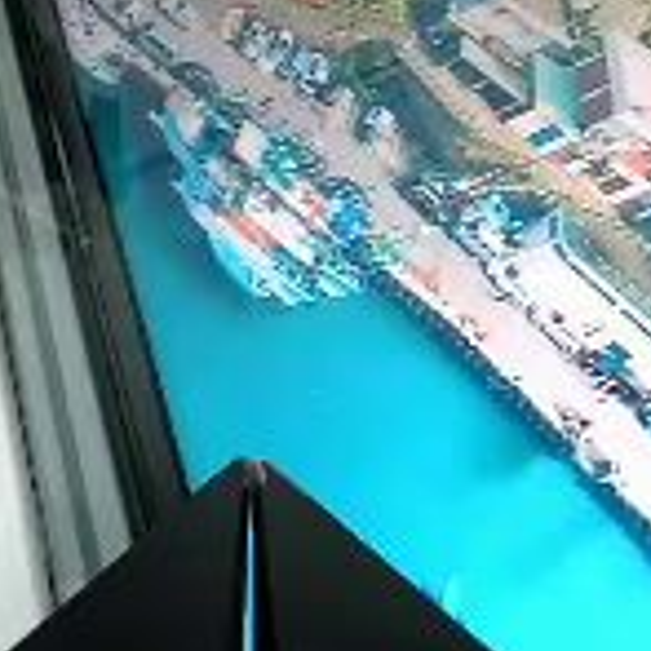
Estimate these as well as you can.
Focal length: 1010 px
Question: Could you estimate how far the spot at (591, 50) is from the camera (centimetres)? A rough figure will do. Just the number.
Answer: 52

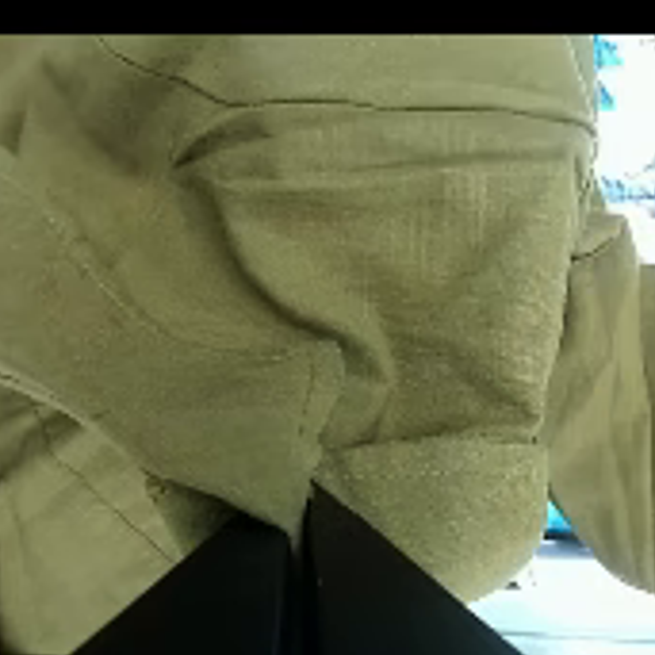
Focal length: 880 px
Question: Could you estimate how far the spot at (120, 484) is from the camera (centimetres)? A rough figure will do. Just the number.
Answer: 35

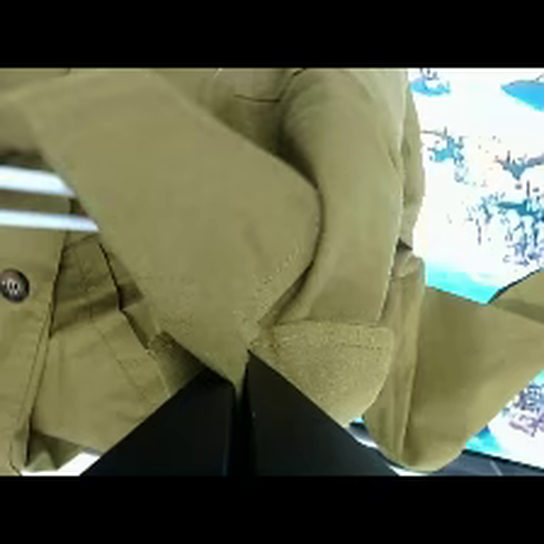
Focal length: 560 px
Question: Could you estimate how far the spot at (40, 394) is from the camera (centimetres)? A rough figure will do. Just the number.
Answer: 41

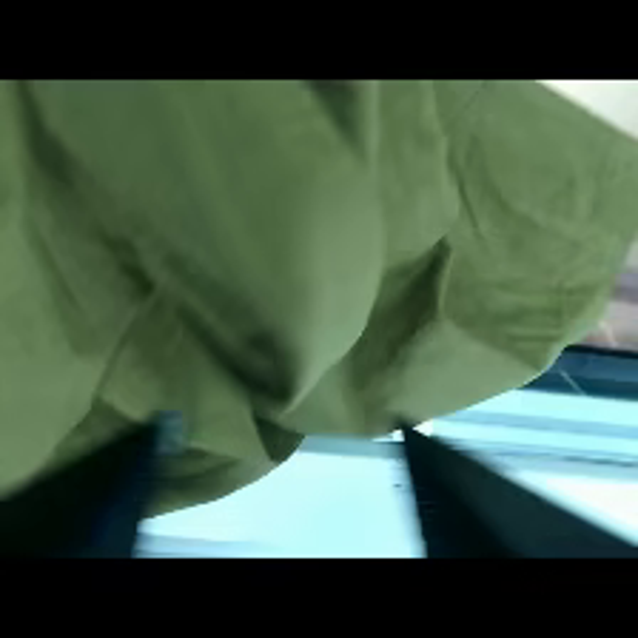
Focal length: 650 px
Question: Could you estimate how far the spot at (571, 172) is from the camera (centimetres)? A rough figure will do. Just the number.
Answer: 27

